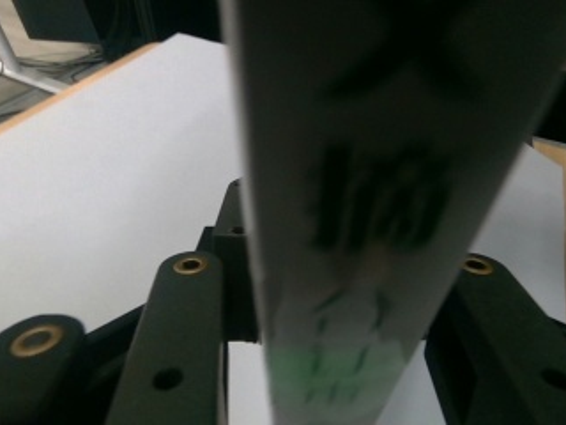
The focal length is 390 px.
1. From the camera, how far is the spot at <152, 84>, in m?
0.448
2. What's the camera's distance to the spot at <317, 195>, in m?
0.047
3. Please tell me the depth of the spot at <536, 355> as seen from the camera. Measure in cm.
5.3
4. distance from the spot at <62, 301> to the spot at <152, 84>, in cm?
28.8
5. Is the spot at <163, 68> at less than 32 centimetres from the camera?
No
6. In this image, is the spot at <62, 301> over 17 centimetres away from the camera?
Yes
